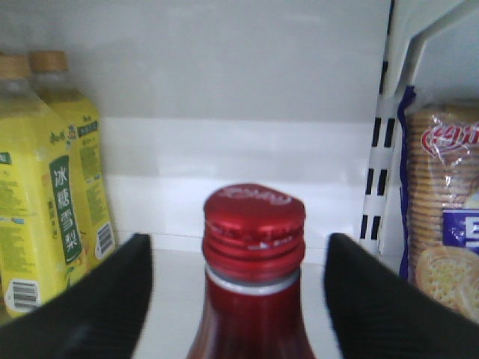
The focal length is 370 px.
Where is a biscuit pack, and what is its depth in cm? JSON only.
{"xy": [445, 217], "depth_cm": 26.1}
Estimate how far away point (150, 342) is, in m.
0.29
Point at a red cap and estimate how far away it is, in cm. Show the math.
Position in the image: (254, 220)
Edges: (205, 231), (302, 233)
Apparent span = sqrt((302 - 205)**2 + (233 - 231)**2) = 97 px
True span ~ 2.4 cm
Distance = focal length * true span / apparent span = 370 * 2.4 / 97 = 9.2 cm
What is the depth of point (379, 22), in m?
0.30
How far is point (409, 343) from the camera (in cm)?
6.6
